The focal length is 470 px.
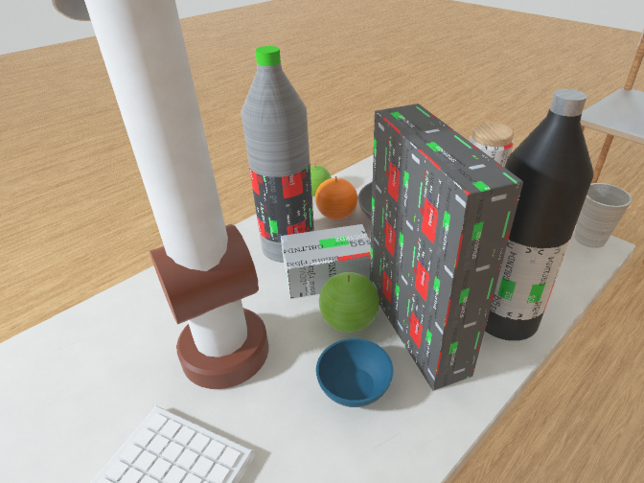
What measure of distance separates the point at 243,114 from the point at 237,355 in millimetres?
305

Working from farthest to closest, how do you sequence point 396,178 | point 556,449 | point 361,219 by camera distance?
point 556,449, point 361,219, point 396,178

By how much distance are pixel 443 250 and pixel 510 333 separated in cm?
22.6

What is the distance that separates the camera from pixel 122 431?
52.8 cm

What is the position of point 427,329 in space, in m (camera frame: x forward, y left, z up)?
(0.519, -0.118, -0.098)

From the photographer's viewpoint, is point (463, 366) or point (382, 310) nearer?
point (463, 366)

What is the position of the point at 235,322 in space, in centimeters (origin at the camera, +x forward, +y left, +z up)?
(54.2, 9.9, -9.3)

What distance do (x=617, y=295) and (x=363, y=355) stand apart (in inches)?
54.67

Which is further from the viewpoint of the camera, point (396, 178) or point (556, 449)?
point (556, 449)

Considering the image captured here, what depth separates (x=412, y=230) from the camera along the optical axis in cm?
49.7

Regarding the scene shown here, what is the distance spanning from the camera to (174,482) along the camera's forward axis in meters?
0.46

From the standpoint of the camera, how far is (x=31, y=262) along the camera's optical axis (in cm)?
184.7

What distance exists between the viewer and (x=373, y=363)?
56.7 cm

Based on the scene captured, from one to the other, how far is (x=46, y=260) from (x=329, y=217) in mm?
1499

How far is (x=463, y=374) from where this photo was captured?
0.55 m

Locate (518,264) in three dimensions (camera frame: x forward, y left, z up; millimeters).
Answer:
(526, -225, -26)

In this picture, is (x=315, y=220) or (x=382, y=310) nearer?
(x=382, y=310)

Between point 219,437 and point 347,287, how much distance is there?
0.727 feet

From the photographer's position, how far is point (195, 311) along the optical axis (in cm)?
49.1

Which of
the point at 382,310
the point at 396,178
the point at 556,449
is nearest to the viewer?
the point at 396,178

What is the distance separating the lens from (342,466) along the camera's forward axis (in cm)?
48.4

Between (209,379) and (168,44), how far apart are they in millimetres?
362

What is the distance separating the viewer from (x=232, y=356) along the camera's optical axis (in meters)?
0.56
